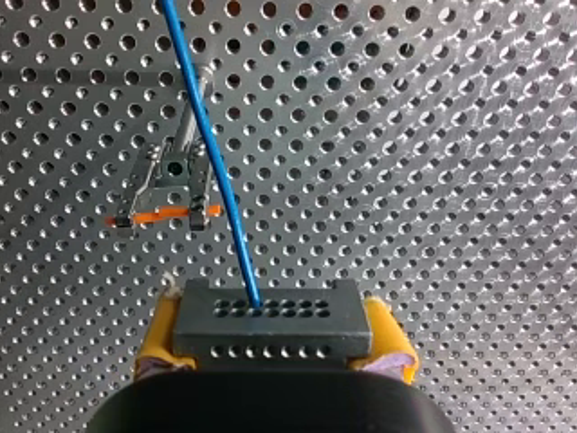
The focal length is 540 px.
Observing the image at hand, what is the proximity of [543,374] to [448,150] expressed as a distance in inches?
9.26

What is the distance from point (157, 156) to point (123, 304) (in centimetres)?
21.6

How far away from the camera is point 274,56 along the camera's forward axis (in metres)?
0.319

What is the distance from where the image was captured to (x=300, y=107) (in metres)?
0.335

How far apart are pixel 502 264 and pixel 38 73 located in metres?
0.336

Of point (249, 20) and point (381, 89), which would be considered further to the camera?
point (381, 89)

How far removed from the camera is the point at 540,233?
0.392 m

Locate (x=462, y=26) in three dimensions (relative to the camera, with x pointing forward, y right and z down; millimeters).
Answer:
(317, 98, -108)

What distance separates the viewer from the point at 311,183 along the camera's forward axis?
362 millimetres

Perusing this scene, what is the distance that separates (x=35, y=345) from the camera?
0.421 meters

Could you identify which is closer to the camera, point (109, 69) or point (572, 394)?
point (109, 69)

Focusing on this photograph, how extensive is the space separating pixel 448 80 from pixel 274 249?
0.158 meters

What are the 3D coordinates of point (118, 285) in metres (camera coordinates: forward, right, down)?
(0.396, -0.126, 0.051)

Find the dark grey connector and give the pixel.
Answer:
[269, 316]

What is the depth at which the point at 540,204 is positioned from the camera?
38.0cm

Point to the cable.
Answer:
(215,163)

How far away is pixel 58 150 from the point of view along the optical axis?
344 mm

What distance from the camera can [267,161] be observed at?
352 millimetres

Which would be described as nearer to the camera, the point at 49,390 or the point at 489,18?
the point at 489,18
